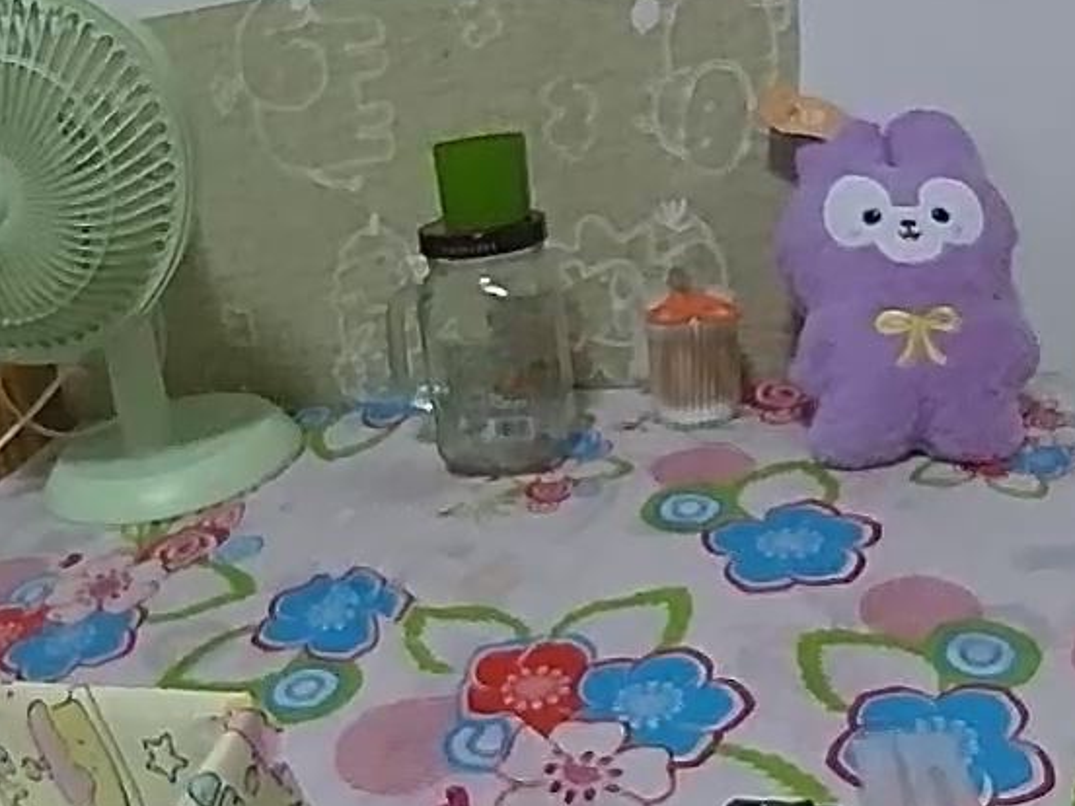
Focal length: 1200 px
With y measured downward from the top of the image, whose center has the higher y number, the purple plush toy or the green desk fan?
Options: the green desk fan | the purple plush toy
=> the purple plush toy
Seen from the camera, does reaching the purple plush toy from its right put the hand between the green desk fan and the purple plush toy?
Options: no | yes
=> no
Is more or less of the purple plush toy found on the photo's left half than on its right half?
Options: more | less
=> less
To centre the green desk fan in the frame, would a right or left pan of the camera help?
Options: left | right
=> left
